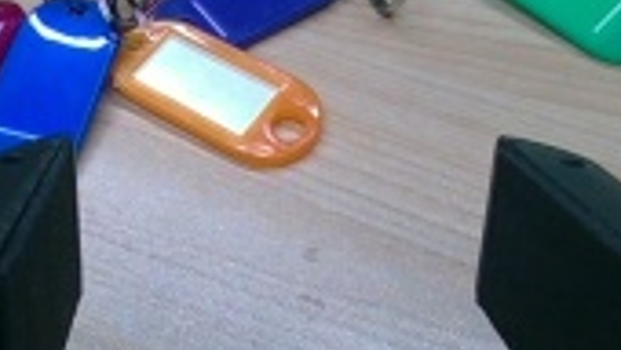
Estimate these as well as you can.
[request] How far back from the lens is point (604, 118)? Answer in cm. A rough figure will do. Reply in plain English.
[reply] Along the camera's viewing axis, point (604, 118) is 16 cm out.
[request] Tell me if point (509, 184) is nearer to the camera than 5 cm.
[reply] No
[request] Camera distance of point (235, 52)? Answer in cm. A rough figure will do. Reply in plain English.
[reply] In this image, the depth of point (235, 52) is roughly 16 cm.
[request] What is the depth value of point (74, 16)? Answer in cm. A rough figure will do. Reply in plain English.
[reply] From the viewpoint of this photo, point (74, 16) is 16 cm away.
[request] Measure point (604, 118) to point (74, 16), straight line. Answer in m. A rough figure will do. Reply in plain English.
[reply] Between point (604, 118) and point (74, 16), the distance is 0.11 m.
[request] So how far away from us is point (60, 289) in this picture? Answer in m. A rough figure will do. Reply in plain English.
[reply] In camera coordinates, point (60, 289) has a depth of 0.09 m.
